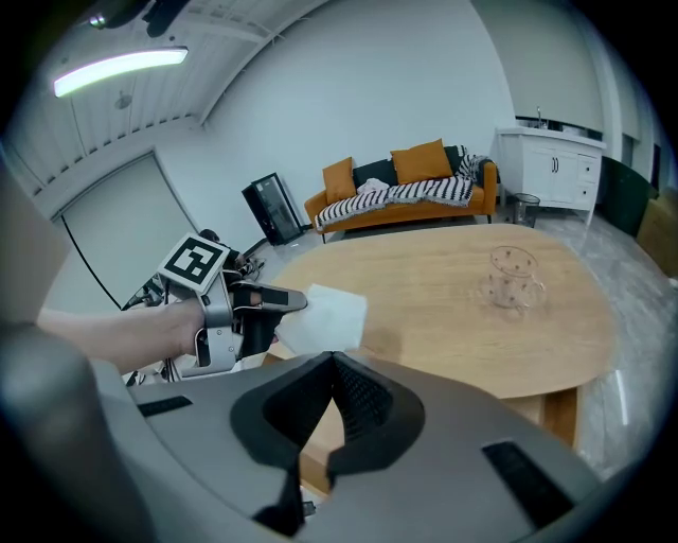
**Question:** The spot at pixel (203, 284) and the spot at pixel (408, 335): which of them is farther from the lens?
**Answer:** the spot at pixel (408, 335)

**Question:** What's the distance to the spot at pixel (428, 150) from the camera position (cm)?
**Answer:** 112.8 centimeters

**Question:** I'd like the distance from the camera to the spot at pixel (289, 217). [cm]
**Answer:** 240.2 centimeters

